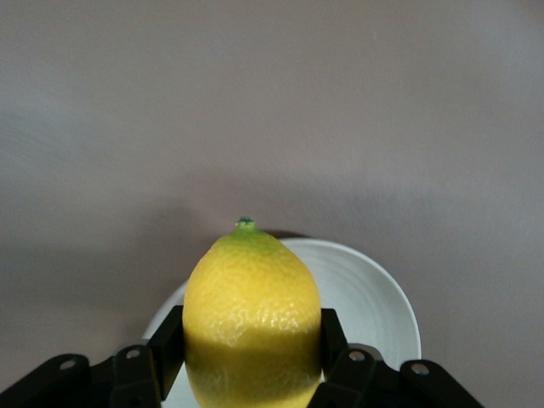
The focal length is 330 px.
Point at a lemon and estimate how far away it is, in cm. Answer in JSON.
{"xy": [252, 306], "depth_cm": 12.6}
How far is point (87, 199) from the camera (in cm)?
19.8
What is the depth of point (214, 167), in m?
0.214
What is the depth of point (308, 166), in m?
0.229
